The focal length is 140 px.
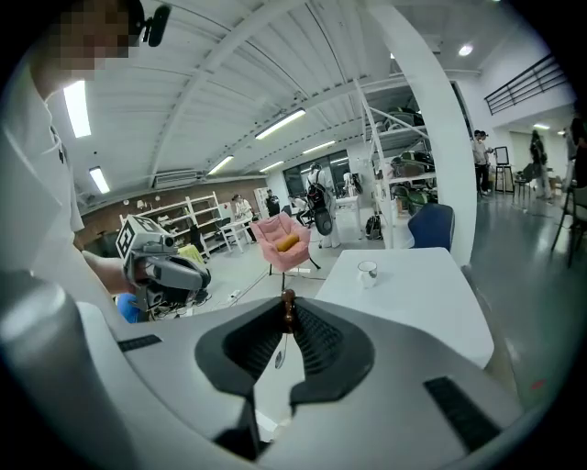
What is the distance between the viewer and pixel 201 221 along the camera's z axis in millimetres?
4284

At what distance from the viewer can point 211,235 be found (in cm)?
420.1

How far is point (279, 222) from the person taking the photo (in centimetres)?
219.5

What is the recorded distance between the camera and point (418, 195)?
1.04 metres

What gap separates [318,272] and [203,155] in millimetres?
4116

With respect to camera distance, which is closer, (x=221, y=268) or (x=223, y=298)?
(x=223, y=298)

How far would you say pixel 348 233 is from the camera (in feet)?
9.71

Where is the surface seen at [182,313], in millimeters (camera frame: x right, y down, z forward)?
(-1562, 1171, 1492)

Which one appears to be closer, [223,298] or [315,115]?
[223,298]

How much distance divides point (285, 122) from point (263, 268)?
2839 mm

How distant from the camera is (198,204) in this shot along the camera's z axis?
430.9 centimetres

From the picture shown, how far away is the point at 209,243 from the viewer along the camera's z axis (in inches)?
171.54

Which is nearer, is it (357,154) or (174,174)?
(174,174)

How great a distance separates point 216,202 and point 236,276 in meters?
3.21

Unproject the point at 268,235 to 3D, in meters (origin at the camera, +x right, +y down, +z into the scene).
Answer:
(-0.371, 0.066, 2.056)

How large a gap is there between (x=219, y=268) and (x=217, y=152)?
315.5 cm

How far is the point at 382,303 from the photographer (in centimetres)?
43.4
